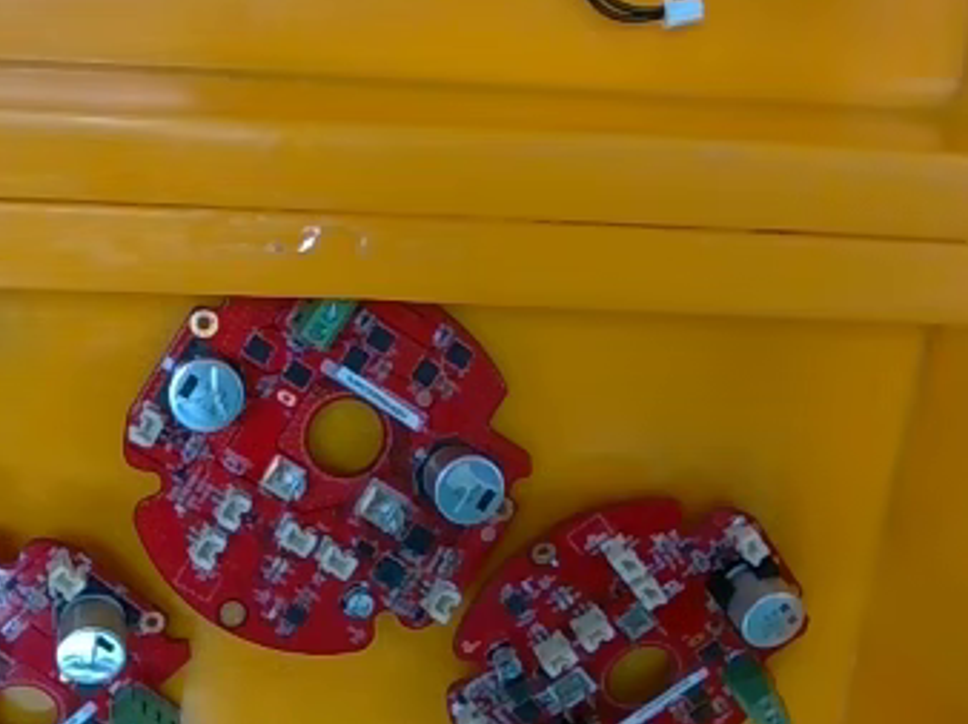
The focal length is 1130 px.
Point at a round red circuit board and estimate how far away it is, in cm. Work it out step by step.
Pixel: (545, 693)
Opposite edges: (450, 714), (791, 580)
Size in the image = sqrt((791 - 450)^2 + (714 - 580)^2) = 366 px
True size ≈ 8.9 cm
Depth = focal length * true size / size in the image = 1130 * 8.9 / 366 = 27.5 cm
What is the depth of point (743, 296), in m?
0.200
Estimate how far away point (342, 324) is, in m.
0.256
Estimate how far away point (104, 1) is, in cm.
23.8
